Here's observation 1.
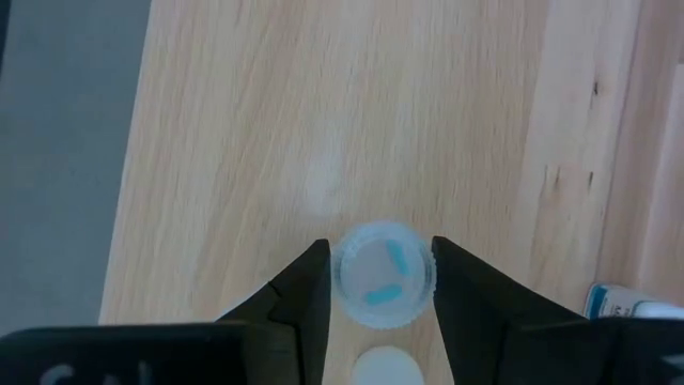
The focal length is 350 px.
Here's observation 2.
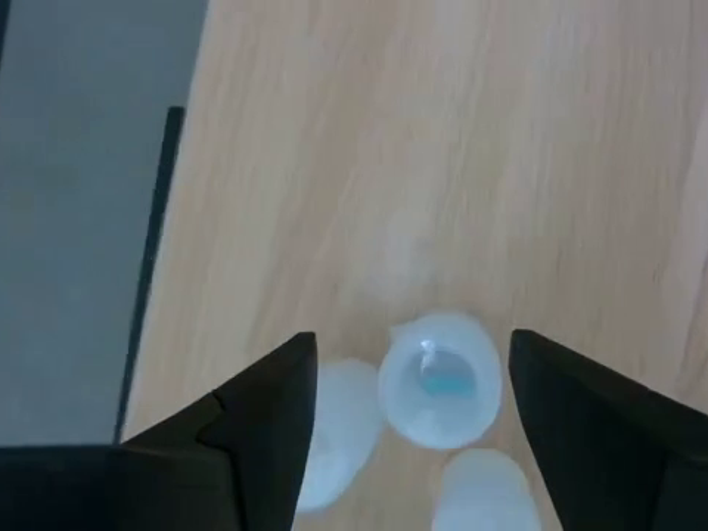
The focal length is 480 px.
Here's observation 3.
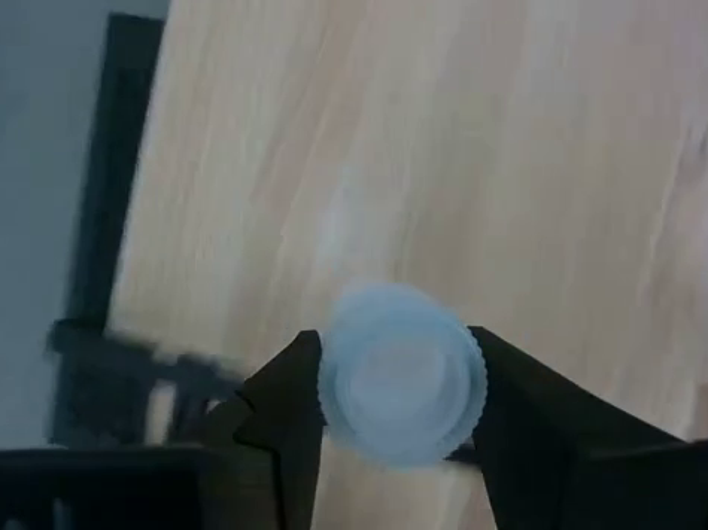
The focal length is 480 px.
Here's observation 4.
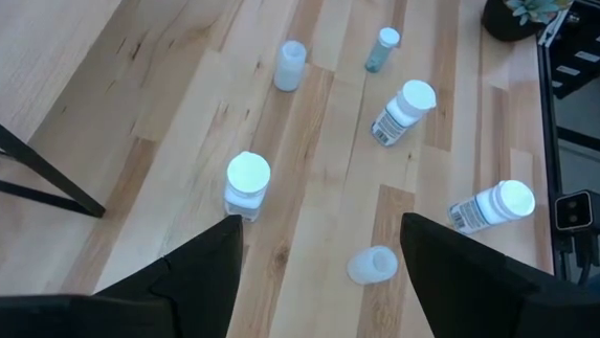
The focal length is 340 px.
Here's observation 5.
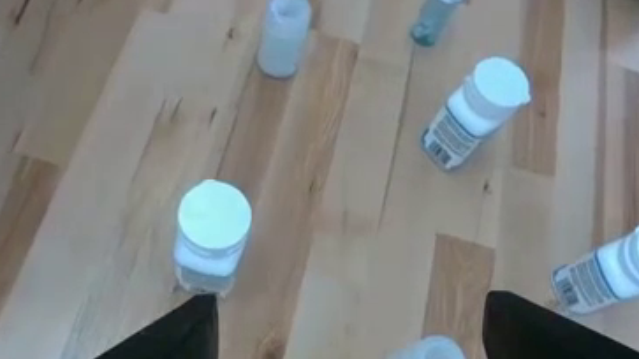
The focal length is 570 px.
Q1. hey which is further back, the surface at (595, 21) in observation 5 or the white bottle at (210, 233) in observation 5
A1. surface at (595, 21) in observation 5

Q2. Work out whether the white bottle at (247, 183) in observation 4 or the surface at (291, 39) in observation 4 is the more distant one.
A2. surface at (291, 39) in observation 4

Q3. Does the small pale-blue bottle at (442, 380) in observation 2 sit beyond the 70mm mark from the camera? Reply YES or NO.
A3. YES.

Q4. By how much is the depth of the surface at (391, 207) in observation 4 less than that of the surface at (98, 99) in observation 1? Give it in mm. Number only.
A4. 744

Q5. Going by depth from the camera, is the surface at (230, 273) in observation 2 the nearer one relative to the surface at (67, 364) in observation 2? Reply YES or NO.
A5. YES.

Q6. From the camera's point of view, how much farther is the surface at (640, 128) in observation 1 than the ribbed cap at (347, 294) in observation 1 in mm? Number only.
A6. 181

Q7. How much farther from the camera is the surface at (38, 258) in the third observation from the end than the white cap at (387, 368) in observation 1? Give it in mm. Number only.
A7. 988

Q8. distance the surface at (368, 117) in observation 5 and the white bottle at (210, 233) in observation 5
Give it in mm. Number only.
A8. 198

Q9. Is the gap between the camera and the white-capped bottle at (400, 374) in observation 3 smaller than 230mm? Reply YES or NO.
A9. YES.

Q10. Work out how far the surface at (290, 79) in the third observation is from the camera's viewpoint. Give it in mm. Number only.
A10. 187

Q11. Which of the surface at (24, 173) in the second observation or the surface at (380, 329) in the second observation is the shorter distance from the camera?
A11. surface at (380, 329) in the second observation

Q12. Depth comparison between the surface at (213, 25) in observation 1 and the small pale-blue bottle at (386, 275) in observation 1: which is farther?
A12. surface at (213, 25) in observation 1

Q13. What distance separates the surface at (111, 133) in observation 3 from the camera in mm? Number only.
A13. 641

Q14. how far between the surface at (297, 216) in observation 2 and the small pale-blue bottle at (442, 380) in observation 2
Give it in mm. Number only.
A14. 99

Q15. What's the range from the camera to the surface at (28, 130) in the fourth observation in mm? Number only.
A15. 220

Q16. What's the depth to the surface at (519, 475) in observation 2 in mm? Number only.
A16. 168

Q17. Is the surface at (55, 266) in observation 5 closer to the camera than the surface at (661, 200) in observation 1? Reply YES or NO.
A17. NO.

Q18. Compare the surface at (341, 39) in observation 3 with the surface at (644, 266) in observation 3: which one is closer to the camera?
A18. surface at (341, 39) in observation 3

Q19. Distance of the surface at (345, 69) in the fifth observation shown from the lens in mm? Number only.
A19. 467

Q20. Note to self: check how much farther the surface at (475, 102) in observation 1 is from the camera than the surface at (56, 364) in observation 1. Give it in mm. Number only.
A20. 125

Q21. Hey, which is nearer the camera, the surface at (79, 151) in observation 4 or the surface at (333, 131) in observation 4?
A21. surface at (79, 151) in observation 4

